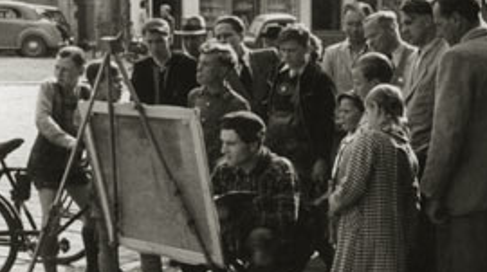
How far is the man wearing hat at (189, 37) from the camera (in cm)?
824.2
